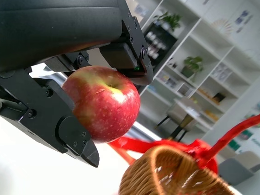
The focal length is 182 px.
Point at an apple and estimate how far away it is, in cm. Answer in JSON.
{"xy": [101, 101], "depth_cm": 13.7}
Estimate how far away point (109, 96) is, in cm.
14.1
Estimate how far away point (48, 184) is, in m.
0.199
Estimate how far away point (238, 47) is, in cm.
342.3
